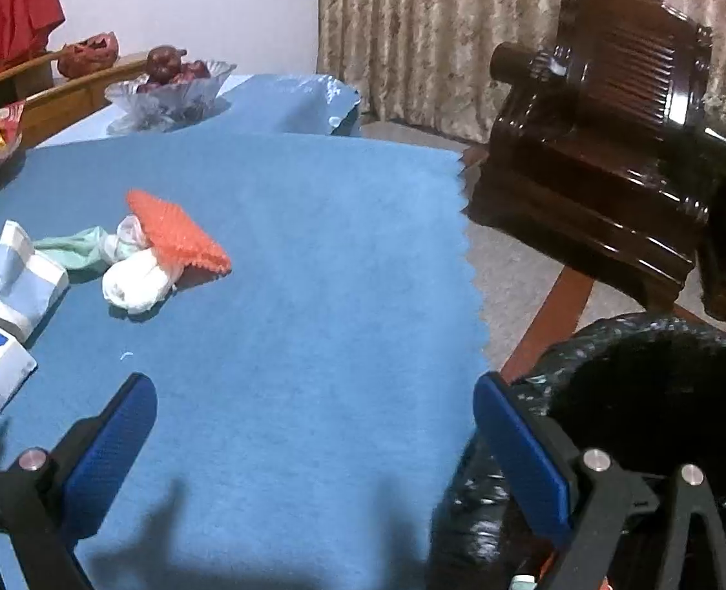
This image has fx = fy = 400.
Prompt: Give me the range from the camera to the spot at pixel column 152, row 238. Answer in centimetres. A rough figure will do.
Response: 26 cm

Prompt: How distant is the spot at pixel column 493, row 215 from the spot at pixel column 146, row 30 in centimetres? A rough figure will do.
Response: 172 cm

Prompt: dist the spot at pixel column 135, row 361 to the spot at pixel column 267, row 104 in centimetres? A rough figure will do.
Response: 65 cm

Prompt: Give me the range from the camera to the spot at pixel column 411, row 194. Answer in centimetres. A rough figure will do.
Response: 42 cm

Prompt: What is the depth value of the spot at pixel column 415, row 151 in centimetres? A rough figure will do.
Response: 49 cm

